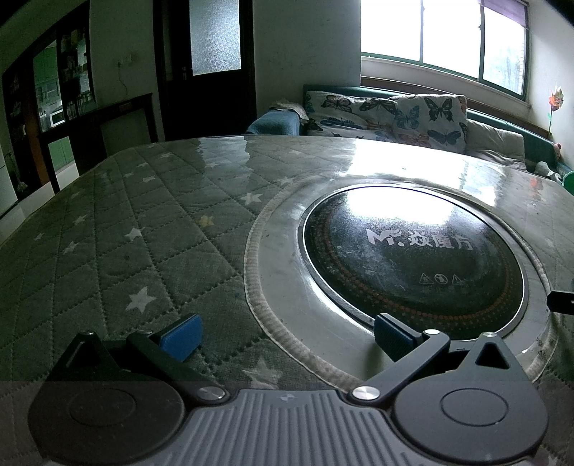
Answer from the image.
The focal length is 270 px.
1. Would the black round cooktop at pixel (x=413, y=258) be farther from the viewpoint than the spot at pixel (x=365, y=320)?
Yes
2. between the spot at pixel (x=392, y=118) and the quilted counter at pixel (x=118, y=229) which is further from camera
The spot at pixel (x=392, y=118)
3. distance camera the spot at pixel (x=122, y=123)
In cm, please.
195.2 cm
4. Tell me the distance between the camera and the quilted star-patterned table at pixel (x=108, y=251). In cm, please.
22.2 cm
